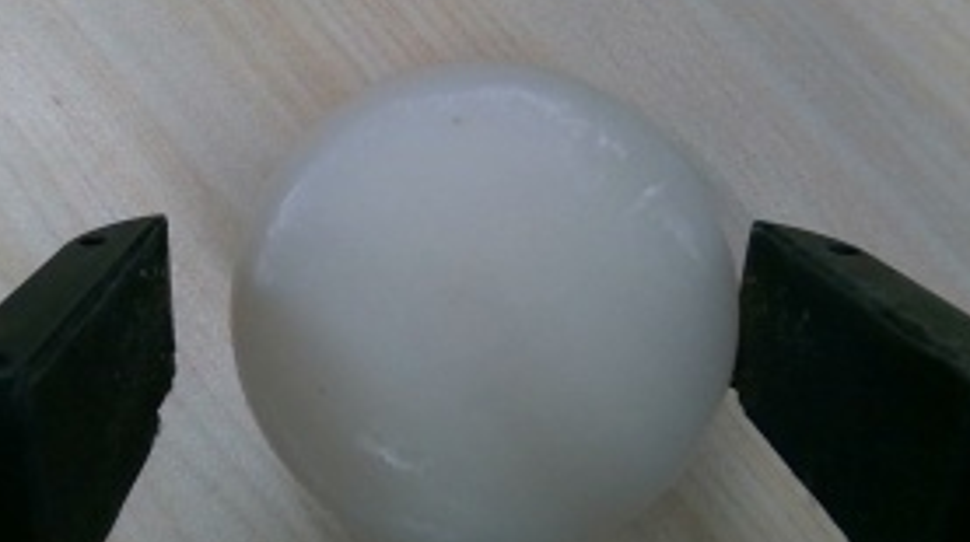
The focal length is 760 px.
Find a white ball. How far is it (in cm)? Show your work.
Position in the image: (488, 305)
Opposite edges: (309, 491), (663, 137)
Apparent size = √((663 - 309)² + (491 - 137)²) = 501 px
Real size ≈ 6.3 cm
Distance = focal length × real size / apparent size = 760 × 6.3 / 501 = 9.6 cm
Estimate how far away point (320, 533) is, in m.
0.130
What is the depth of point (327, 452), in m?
0.094
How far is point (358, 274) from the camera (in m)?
0.093
